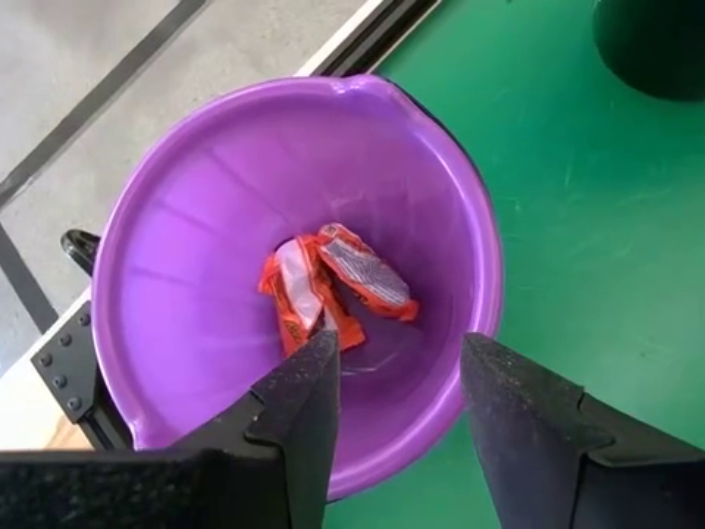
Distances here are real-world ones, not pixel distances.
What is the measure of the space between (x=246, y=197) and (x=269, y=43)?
1268 millimetres

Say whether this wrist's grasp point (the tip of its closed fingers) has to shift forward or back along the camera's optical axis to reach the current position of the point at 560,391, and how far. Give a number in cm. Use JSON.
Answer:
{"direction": "back", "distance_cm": 3.5}

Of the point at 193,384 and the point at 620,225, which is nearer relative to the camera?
the point at 193,384

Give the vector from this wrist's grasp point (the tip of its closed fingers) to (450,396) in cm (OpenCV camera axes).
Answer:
(2.2, 2.5, 5.2)

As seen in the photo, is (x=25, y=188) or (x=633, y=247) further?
(x=25, y=188)

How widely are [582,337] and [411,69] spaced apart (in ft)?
0.691

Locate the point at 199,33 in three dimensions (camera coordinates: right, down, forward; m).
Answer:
(-0.460, -0.694, 1.429)

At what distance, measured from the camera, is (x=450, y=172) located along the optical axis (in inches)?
6.91

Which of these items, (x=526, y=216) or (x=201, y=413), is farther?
(x=526, y=216)

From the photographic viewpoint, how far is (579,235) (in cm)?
28.8

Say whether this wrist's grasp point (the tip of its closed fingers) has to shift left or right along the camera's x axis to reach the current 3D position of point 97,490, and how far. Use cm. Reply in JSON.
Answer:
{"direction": "left", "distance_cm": 3.1}

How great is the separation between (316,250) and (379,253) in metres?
0.041

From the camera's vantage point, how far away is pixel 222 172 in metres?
0.229

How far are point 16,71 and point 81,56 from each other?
0.255m

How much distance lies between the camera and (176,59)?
143.1 centimetres

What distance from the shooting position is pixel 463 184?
0.174m

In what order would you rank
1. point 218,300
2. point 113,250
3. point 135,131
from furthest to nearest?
point 135,131 > point 218,300 > point 113,250

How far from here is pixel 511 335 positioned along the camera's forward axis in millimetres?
286

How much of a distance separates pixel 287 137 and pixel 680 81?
228 millimetres

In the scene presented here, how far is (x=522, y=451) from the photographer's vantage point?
0.245ft

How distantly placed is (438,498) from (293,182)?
20.1 cm

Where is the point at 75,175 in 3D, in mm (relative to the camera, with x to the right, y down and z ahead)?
(-837, -269, 1440)

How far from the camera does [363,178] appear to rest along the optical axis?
9.97 inches

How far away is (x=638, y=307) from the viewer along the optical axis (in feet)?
0.893

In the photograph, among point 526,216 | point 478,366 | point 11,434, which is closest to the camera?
point 478,366

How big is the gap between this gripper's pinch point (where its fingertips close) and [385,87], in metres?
0.111

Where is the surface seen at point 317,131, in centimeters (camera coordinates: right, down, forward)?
(-1.6, -6.0, 21.6)
